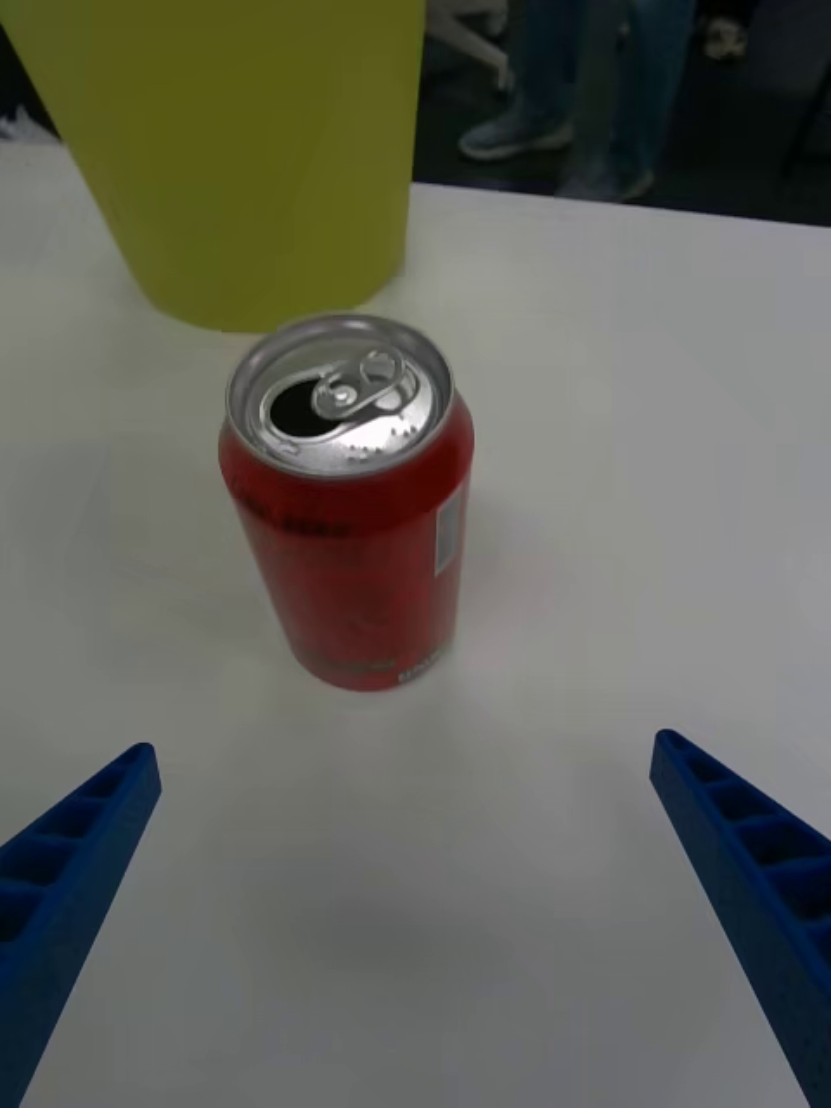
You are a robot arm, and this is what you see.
In reality, the can is 6.0 centimeters wide.
In this image, the depth of the can is roughly 14.8 centimeters.
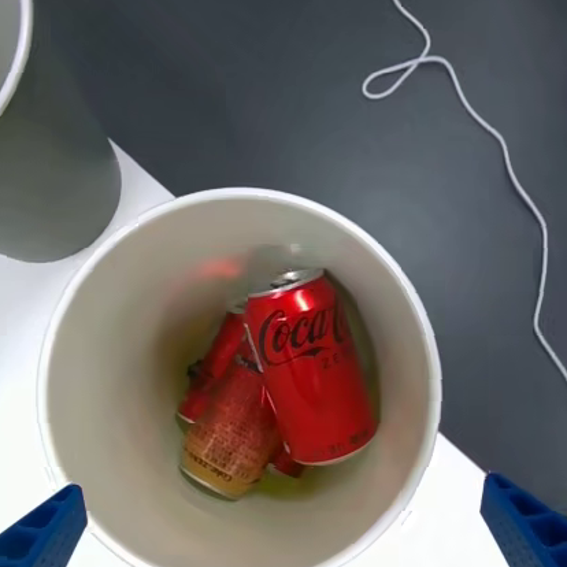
In this image, the depth of the can located at (304, 345) is roughly 32.9 centimeters.
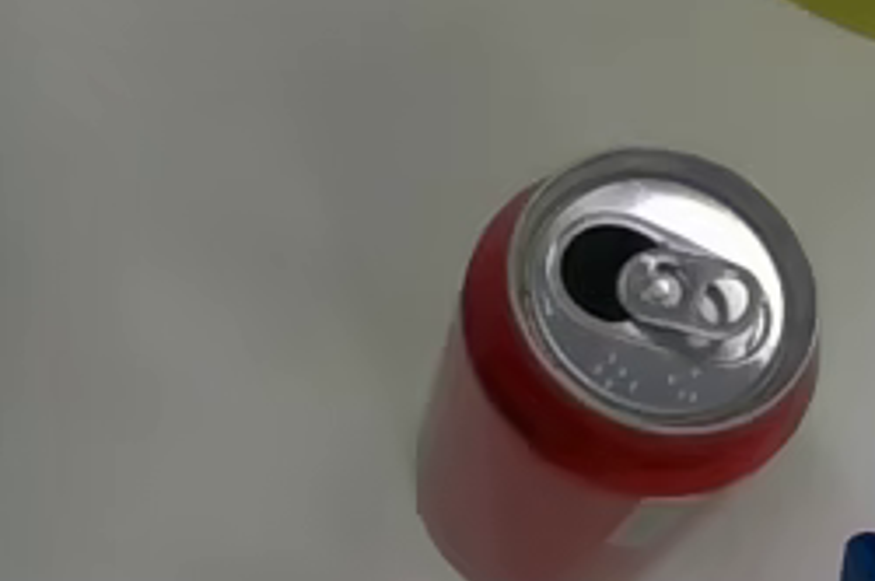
In this image, the depth of the can is roughly 22.8 centimeters.
